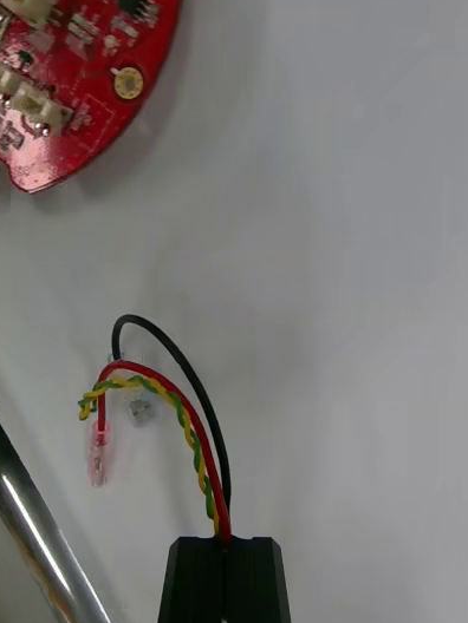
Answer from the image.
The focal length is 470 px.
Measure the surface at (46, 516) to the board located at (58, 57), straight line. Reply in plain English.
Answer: I get 130 mm.
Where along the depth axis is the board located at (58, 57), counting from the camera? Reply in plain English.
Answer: Approximately 96 mm.
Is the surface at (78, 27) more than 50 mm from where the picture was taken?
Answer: yes
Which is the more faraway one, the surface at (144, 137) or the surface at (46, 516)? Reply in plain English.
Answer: The surface at (46, 516) sits farther back.
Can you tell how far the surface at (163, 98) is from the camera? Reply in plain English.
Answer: It's roughly 109 mm from the lens.
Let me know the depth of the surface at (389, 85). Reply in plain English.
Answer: Its depth is about 106 mm.
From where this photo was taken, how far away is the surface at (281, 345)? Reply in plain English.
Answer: 124 mm.
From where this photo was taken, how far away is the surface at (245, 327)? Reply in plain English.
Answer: Roughly 124 mm from the viewpoint.
